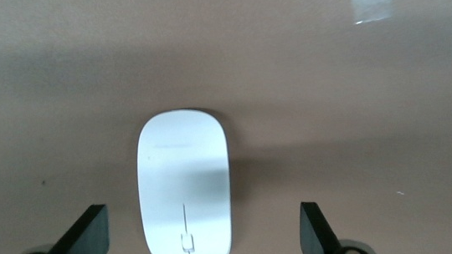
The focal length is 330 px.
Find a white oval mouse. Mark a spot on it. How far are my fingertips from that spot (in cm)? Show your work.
Where the fingertips would meet: at (205, 209), depth ≈ 16.4 cm
White oval mouse: at (183, 159), depth ≈ 21.6 cm
Forward = object depth - fingertip depth = 21.6 - 16.4 = 5.2 cm
Right of the fingertips ≈ -1.8 cm
Down from the fingertips ≈ -1.4 cm
Straight-line distance = √(forward² + right² + down²) = √(5.2² + (-1.8)² + (-1.4)²) = 5.7 cm
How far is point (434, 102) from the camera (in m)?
0.219
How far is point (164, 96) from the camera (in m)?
0.219
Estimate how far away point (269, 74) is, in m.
0.216
